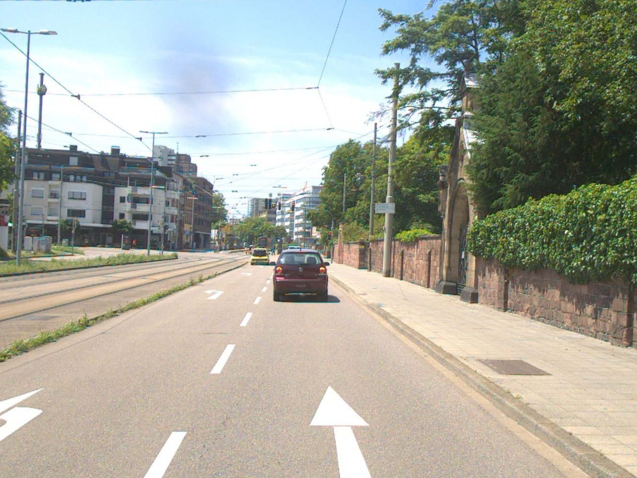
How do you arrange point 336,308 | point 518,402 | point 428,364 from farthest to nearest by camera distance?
point 336,308 → point 428,364 → point 518,402

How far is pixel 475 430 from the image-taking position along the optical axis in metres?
6.52

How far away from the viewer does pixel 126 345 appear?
12001mm

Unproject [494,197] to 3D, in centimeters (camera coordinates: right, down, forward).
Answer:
(468, -105, 2050)

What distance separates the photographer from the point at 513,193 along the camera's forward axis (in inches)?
719

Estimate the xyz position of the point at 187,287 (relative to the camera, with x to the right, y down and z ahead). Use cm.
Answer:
(-491, 172, 2903)

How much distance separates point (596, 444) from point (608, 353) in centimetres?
560

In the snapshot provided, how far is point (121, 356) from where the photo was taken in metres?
10.7

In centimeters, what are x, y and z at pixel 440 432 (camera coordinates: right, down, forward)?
(102, 155, 645)

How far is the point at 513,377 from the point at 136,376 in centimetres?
436

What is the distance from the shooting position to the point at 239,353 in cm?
1121

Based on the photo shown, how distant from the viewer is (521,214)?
1682 cm

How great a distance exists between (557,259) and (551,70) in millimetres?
5533

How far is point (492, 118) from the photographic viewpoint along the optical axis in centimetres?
1867

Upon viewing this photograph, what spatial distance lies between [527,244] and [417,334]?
4777 millimetres

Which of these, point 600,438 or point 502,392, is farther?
point 502,392

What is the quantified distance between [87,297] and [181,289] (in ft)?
20.7

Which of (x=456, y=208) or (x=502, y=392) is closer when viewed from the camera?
(x=502, y=392)

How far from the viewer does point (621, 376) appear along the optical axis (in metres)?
8.88

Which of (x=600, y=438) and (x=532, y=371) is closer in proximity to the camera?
(x=600, y=438)

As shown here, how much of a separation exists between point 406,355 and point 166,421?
16.8 ft

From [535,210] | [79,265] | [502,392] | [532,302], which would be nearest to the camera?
[502,392]

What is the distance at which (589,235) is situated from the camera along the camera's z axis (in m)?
12.9
